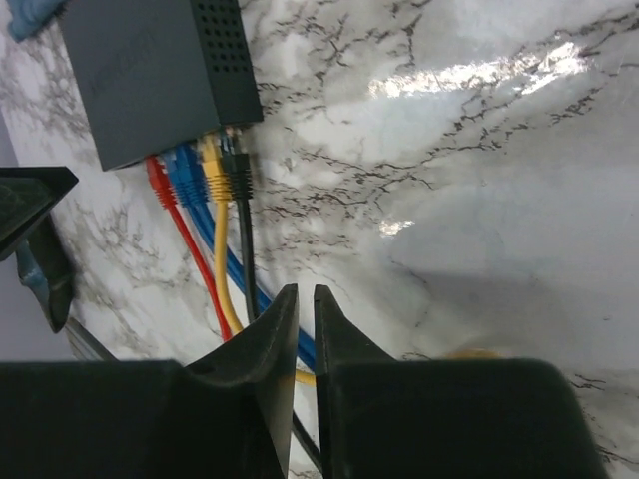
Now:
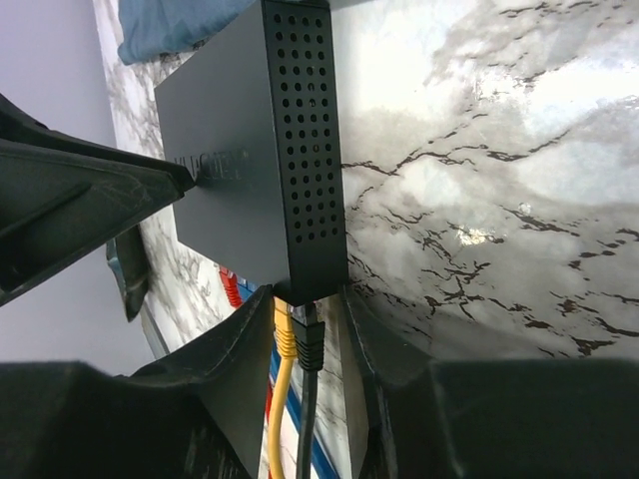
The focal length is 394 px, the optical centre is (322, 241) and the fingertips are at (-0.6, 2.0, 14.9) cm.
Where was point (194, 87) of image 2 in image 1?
out of view
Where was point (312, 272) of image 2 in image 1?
[232, 98]
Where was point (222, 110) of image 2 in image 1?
out of view
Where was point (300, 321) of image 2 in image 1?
[227, 151]
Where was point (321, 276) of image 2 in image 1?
[243, 103]
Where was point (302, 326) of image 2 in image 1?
[230, 155]
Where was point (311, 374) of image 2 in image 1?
[243, 202]
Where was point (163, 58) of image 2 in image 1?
[59, 16]
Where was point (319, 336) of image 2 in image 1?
[245, 167]
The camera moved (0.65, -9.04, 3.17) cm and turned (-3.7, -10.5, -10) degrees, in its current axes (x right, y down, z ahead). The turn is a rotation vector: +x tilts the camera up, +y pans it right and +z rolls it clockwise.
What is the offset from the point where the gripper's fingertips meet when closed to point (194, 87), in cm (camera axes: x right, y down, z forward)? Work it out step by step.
Match in image 1: out of view, so can't triangulate
Depth by eye: about 18.0 cm
Right of the camera = (x - centre x) * depth / focal length = (194 - 322) * 18.0 / 394 = -5.8 cm
Down from the camera = (y - centre y) * depth / focal length = (87 - 241) * 18.0 / 394 = -7.0 cm
From the fingertips = (right, down, depth) - fingertips = (-5.8, -7.0, 18.0) - (-0.6, 2.0, 14.9) = (-5.2, -9.0, 3.1) cm
Would closing now pinch that exact spot? no
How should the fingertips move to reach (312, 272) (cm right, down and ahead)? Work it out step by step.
Match in image 1: (232, 98)
Lens distortion: small
With the camera's turn undone = (232, 98) rotated by (3.7, 10.5, 10) degrees = (332, 64)
Shift in y = 64 - 272 = -208 px
Pixels from centre = 64 - 241 = -177 px
Depth = (focal length * move down - pixels from centre * move ahead) / shift = (394 * (-9.04) - (-177) * 3.17) / (-208) = (-3561.76 - (-561.09)) / (-208) = -3000.67 / (-208) = 14.4 cm
Right of the camera = (x - centre x) * depth / focal length = (312 - 322) * 14.4 / 394 = -0.4 cm
Down from the camera = (y - centre y) * depth / focal length = (272 - 241) * 14.4 / 394 = 1.1 cm
From the fingertips = (right, down, depth) - fingertips = (-0.4, 1.1, 14.4) - (-0.6, 2.0, 14.9) = (0.2, -0.9, -0.5) cm
Would closing now pinch that exact spot? yes
